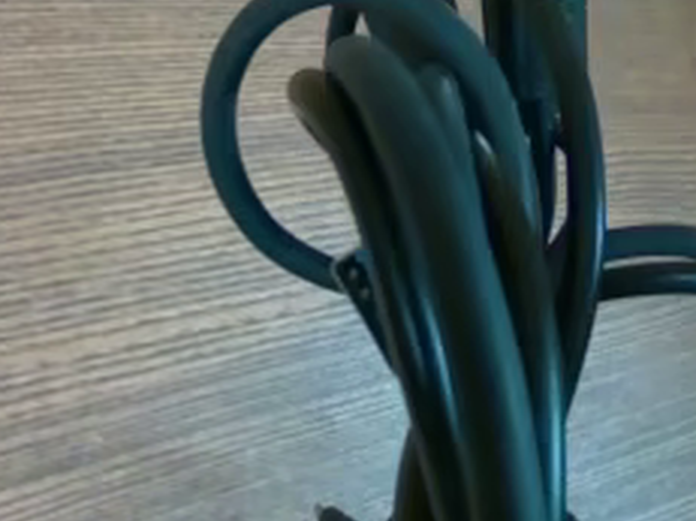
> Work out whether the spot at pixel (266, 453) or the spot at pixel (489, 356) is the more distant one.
The spot at pixel (266, 453).
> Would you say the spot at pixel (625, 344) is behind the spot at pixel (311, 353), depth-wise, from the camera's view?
Yes.
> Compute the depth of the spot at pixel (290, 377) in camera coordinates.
26.8 cm.
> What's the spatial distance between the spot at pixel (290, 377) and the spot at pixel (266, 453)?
2.1 cm.
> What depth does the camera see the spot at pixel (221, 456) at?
25.5 cm.
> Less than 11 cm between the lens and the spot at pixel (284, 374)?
No.
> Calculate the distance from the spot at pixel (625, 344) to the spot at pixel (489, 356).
27.5 cm.
